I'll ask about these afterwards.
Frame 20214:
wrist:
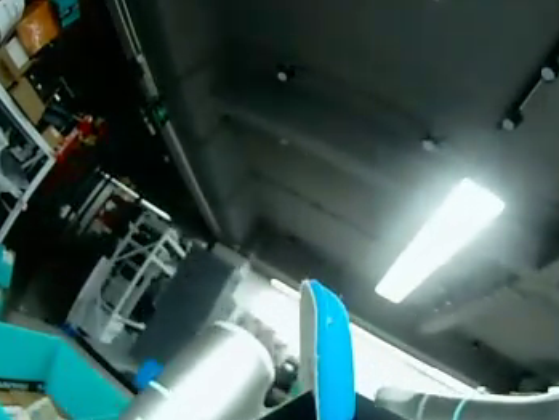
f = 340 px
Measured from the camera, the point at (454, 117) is 2.0 metres away.
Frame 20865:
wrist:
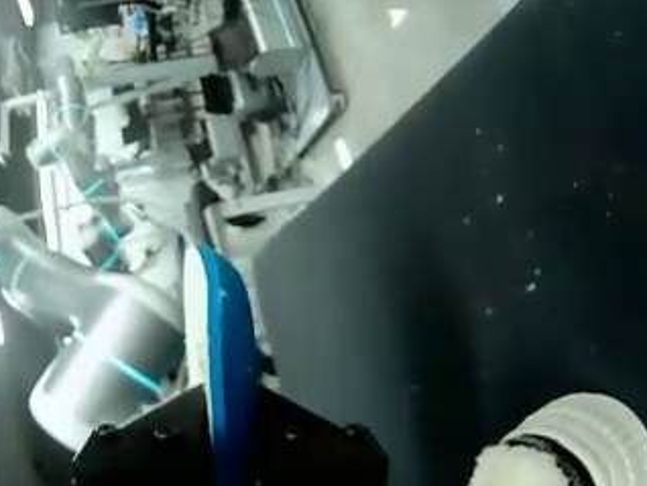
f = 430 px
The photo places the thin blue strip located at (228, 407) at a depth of 0.1 metres.
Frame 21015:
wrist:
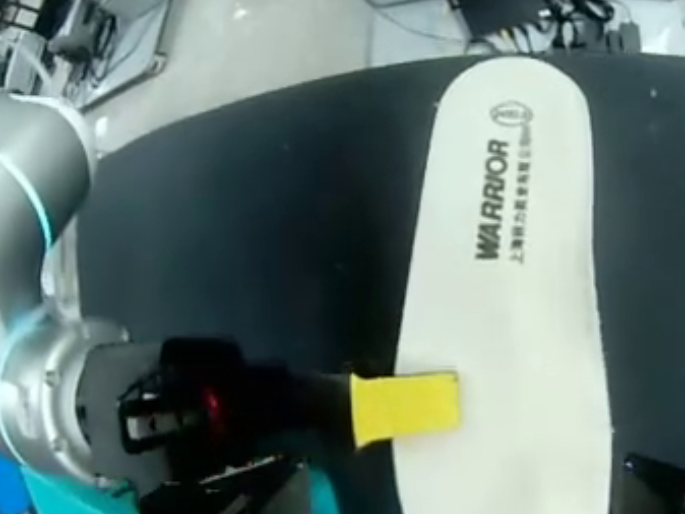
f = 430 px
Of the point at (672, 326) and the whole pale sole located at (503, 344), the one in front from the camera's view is the whole pale sole located at (503, 344).
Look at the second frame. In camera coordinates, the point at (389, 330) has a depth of 0.3 metres.
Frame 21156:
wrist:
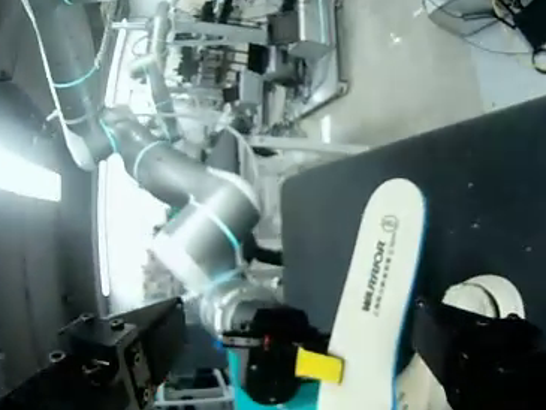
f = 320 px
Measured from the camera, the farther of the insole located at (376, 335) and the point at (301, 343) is the point at (301, 343).
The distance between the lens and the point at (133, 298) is 5.2 metres.
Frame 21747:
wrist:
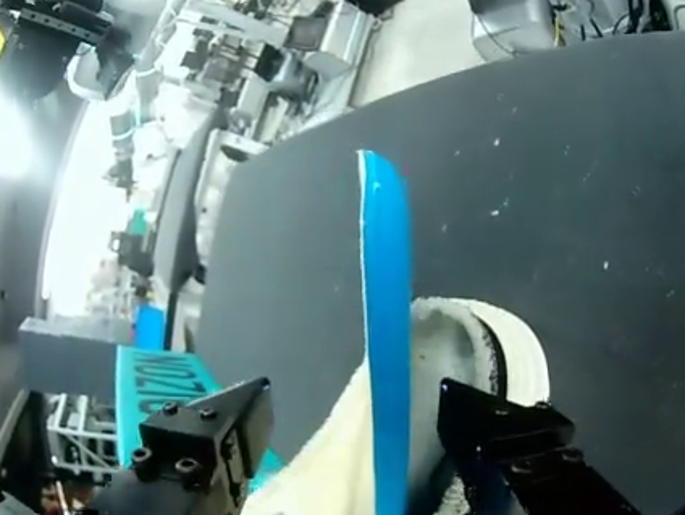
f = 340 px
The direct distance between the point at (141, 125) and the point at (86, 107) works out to 4.1 metres.
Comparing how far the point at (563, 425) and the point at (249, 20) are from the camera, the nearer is the point at (563, 425).
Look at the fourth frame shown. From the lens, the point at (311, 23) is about 1.7 metres away.
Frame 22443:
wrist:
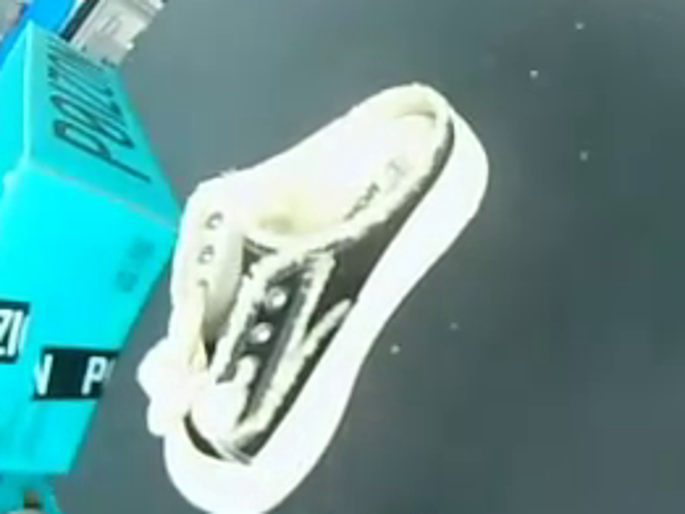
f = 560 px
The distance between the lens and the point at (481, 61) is 0.3 metres.
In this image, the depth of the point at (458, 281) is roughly 0.3 metres.
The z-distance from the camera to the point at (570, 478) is 0.2 metres.
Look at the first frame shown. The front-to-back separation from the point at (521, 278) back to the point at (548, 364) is 0.8 metres.
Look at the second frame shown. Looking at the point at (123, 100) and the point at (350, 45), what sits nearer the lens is the point at (350, 45).
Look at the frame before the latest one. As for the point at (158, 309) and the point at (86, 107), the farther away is the point at (86, 107).
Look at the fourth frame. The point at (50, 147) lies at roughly 3.7 metres from the camera.
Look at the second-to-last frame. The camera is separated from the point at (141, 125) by 1.2 metres.
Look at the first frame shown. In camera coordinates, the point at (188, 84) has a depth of 2.9 metres.
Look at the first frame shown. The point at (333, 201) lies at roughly 3.7 metres from the camera.
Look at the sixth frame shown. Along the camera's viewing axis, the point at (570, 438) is 0.2 metres out.
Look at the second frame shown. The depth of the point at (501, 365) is 0.2 metres.
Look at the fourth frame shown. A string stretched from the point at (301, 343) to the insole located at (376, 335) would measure 0.1 metres.
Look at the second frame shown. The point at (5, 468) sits 3.1 metres from the camera.
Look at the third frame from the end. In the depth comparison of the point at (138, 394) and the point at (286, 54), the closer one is the point at (138, 394).
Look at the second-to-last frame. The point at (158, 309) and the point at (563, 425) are 1.4 metres apart.
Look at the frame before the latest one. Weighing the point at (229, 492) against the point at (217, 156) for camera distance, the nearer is the point at (229, 492).
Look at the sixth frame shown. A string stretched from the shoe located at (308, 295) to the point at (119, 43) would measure 1.4 metres.
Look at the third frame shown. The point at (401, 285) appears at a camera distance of 0.3 metres.
